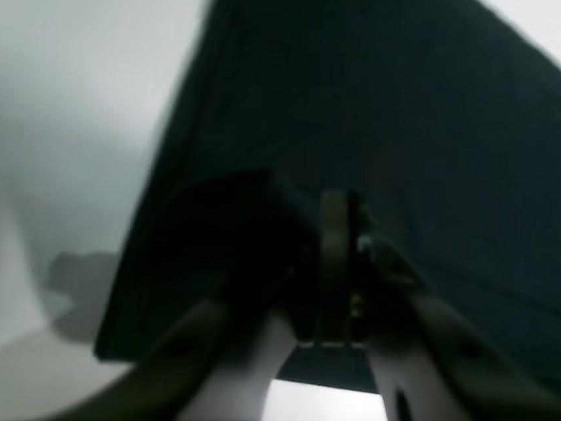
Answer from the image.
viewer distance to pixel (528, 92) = 29.1 cm
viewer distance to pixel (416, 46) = 25.3 cm
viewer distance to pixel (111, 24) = 17.5 cm
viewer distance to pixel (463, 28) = 27.3 cm
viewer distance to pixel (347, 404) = 20.0 cm
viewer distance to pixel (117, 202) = 16.8 cm
